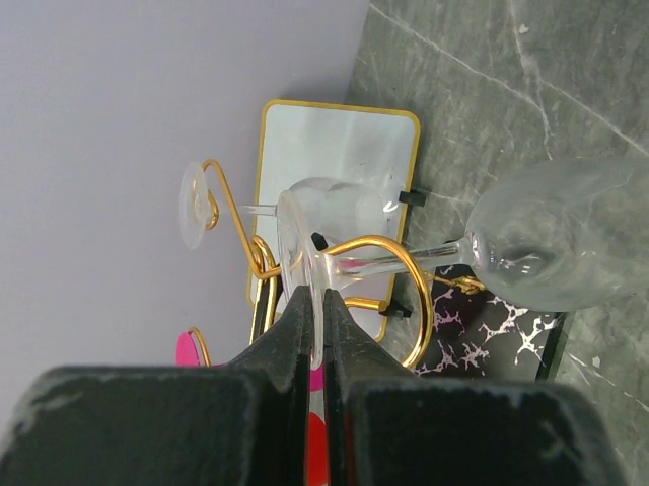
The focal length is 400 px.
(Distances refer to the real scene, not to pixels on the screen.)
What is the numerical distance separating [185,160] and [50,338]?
1.010 feet

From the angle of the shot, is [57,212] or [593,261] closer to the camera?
[593,261]

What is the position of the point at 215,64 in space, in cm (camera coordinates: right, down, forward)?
(-13.4, -22.5, 48.8)

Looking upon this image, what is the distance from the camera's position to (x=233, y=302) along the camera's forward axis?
2.239 ft

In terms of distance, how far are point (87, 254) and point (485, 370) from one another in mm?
501

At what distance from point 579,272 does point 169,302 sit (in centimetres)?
57.3

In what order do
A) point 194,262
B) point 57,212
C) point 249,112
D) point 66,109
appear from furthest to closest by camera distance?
point 194,262 > point 249,112 > point 57,212 > point 66,109

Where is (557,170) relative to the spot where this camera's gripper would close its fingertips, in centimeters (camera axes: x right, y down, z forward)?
(10.6, -5.3, 3.1)

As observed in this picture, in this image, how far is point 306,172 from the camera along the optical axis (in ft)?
1.715

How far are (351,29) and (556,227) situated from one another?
1.633ft

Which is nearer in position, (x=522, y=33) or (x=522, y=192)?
(x=522, y=192)

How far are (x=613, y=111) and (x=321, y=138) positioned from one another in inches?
11.96

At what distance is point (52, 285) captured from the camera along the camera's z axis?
1.664 ft

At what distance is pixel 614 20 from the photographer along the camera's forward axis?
1.046 feet

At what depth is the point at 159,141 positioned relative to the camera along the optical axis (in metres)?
0.497

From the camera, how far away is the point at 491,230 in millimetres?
175

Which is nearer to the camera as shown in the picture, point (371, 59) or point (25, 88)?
point (25, 88)

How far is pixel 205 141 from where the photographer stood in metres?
0.528

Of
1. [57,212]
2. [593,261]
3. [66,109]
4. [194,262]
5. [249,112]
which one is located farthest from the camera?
[194,262]

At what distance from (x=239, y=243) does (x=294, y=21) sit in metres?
0.327

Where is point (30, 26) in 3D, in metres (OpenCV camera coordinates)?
(-0.284, -0.213, 0.382)

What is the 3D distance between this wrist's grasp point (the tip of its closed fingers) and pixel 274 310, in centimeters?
10.8

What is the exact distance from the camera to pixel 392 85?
0.524 metres

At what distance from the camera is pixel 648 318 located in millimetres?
310

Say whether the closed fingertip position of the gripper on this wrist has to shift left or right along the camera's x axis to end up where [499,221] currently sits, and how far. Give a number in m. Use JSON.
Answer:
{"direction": "right", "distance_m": 0.076}

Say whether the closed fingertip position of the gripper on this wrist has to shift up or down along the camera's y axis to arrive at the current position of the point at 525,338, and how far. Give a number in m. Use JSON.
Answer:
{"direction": "down", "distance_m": 0.069}

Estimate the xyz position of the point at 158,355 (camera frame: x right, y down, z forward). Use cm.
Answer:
(-27.2, 18.2, 65.1)
